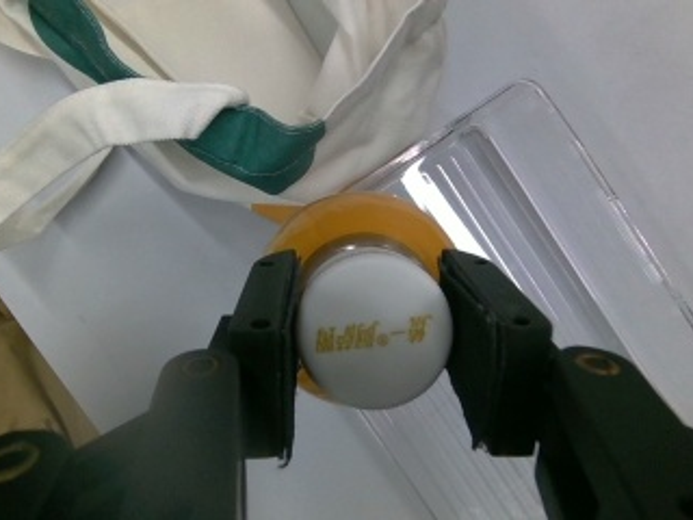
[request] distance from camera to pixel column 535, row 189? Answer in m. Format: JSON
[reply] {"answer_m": 0.301}
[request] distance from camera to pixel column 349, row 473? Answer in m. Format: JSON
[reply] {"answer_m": 0.305}
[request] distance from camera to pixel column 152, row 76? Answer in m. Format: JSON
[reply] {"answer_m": 0.204}
